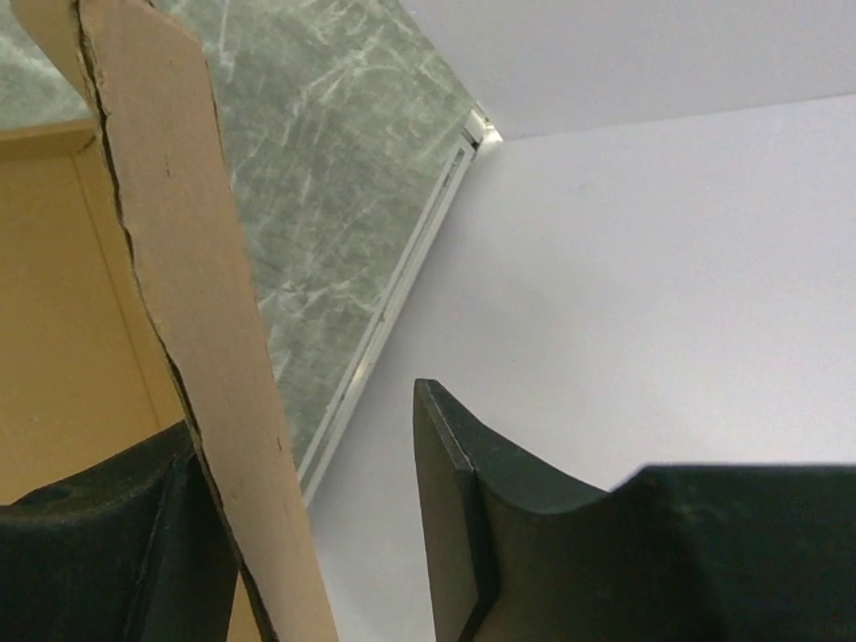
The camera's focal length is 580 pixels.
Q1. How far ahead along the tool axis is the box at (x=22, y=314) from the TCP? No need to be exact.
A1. Around 0.12 m to go.

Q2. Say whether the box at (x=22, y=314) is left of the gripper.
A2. yes

